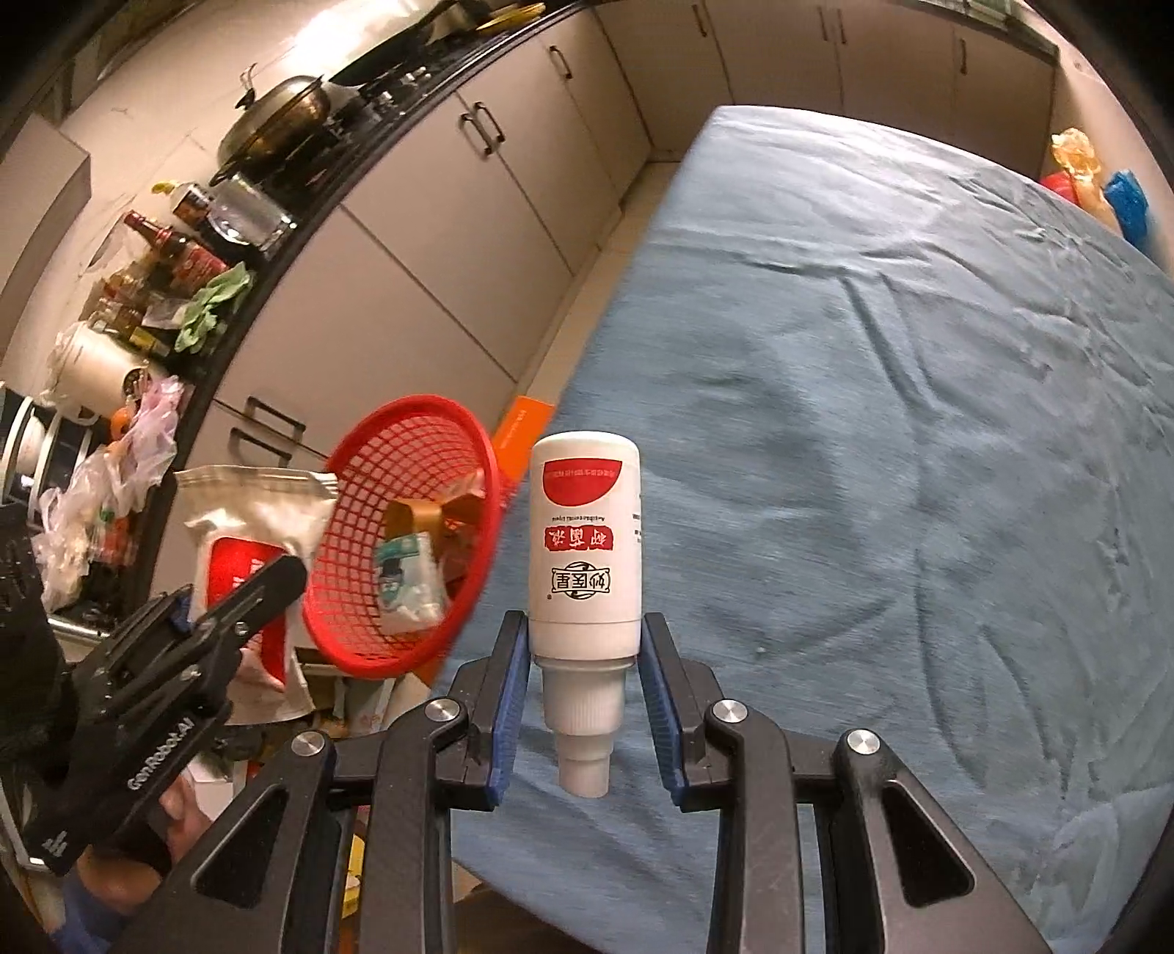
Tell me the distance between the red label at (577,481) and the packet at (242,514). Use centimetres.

14.3

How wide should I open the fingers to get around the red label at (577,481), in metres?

0.012

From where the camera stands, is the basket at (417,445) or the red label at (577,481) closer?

red label

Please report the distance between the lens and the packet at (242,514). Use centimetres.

14.7

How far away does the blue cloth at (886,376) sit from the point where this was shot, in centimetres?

20.3

